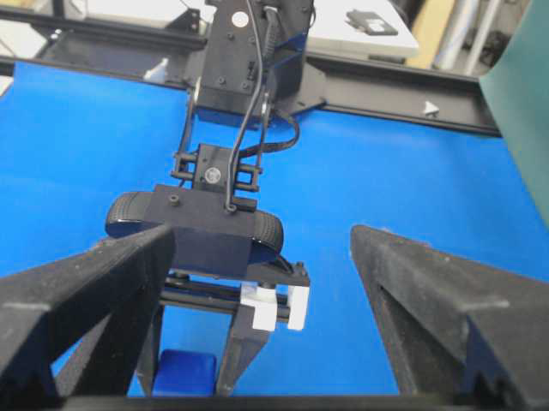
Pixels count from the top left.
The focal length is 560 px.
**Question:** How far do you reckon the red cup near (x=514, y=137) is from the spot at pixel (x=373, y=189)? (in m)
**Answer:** not in this picture

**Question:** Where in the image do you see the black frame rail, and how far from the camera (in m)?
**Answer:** (x=403, y=94), 0.872 m

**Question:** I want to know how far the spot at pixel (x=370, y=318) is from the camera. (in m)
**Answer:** 0.517 m

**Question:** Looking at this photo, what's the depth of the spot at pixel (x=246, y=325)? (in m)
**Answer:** 0.304 m

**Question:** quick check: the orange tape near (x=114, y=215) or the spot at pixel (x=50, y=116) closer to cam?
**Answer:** no orange tape in view

